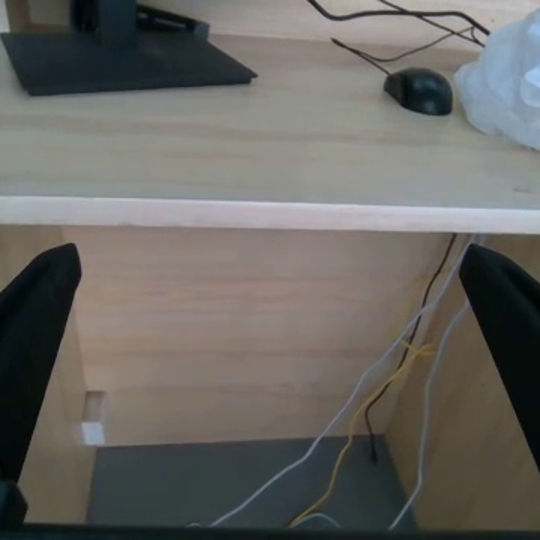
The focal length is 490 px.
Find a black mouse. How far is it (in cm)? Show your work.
Pixel: (416, 84)
Opposite edges: (384, 91), (450, 91)
Size in pixels = 450 − 384 = 66 px
True size ≈ 6.5 cm
Depth = focal length × true size ÷ size in pixels = 490 × 6.5 ÷ 66 = 48.3 cm
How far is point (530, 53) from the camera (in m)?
0.367
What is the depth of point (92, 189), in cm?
29.2
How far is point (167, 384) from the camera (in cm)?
109.0
